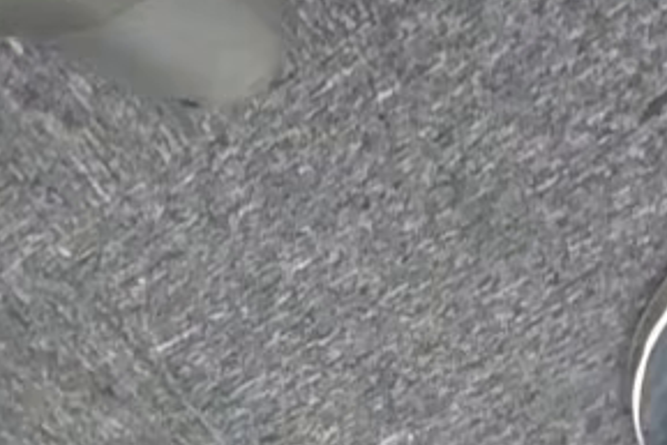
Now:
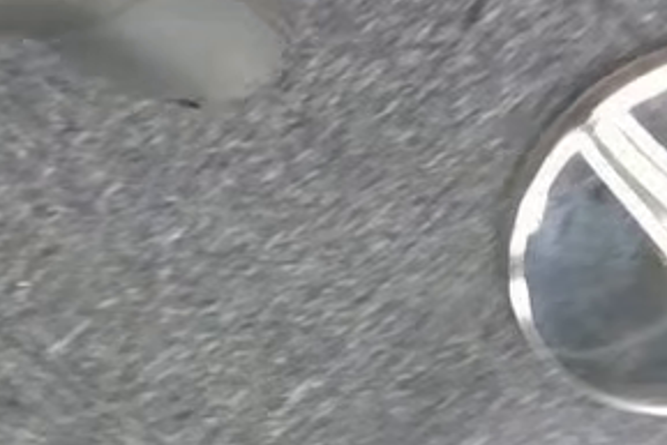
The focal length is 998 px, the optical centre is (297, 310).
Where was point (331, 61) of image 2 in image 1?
[495, 126]
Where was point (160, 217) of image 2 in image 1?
[289, 245]
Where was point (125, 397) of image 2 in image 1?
[217, 409]
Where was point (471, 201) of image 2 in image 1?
[608, 293]
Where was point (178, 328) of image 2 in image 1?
[283, 354]
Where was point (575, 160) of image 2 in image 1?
out of view
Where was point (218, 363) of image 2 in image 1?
[315, 396]
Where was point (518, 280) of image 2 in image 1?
[637, 380]
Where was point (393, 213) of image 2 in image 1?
[524, 288]
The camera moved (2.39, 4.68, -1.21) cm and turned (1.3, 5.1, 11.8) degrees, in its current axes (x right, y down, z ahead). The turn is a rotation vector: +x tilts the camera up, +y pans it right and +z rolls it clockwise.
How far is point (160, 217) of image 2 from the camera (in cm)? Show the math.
In image 1: (289, 245)
Lens distortion: small
Corrected for the turn = (289, 245) rotated by (-1.3, -5.1, -11.8) degrees = (190, 279)
Disparity in y = 279 - 217 = 62 px
Pixels from centre = 279 - 310 = -31 px
Depth = (focal length * move down - pixels from centre * move ahead) / disparity = (998 * 4.68 - (-31) * (-1.21)) / 62 = (4670.64 - 37.51) / 62 = 4633.13 / 62 = 74.7 cm
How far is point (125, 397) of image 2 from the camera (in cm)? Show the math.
In image 1: (217, 409)
Lens distortion: small
Corrected for the turn = (217, 409) rotated by (-1.3, -5.1, -11.8) degrees = (152, 457)
Disparity in y = 457 - 397 = 60 px
Pixels from centre = 457 - 310 = 147 px
Depth = (focal length * move down - pixels from centre * move ahead) / disparity = (998 * 4.68 - 147 * (-1.21)) / 60 = (4670.64 - (-177.87)) / 60 = 4848.51 / 60 = 80.8 cm
